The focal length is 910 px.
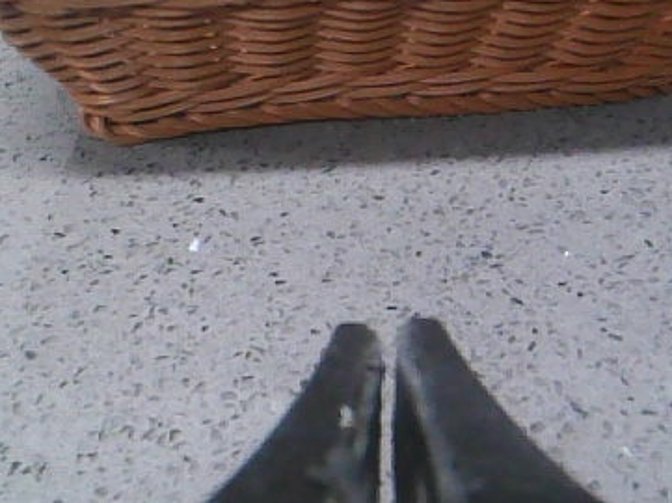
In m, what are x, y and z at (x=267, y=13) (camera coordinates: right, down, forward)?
(-0.016, -0.055, 0.211)

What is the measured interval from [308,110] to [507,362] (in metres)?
0.098

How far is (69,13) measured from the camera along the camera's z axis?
0.691ft

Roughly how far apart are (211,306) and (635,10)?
12.4 centimetres

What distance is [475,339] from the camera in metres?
0.191

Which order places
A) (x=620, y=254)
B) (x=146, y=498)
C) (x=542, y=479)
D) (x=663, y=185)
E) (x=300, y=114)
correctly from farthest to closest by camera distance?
(x=300, y=114) > (x=663, y=185) > (x=620, y=254) > (x=146, y=498) > (x=542, y=479)

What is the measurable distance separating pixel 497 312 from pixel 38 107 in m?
0.155

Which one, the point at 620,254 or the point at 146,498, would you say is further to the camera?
the point at 620,254

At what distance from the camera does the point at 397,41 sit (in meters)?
0.225

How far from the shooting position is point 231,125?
0.252 m

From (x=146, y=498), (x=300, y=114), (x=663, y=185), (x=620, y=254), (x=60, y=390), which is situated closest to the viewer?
(x=146, y=498)

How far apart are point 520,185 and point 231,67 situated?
80 mm

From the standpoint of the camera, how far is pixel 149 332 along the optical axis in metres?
0.197

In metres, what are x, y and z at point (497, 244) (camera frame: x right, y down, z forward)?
(0.038, -0.001, 0.214)

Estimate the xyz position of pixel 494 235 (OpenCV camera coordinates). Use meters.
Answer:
(0.038, -0.004, 0.216)

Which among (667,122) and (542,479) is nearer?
(542,479)

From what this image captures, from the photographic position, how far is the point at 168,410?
0.181 m

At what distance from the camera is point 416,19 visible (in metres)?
0.217

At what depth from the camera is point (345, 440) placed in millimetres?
81

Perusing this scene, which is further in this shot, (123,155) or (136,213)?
(123,155)

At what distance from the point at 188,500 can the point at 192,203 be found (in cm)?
8.7

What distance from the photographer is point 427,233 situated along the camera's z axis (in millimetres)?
218
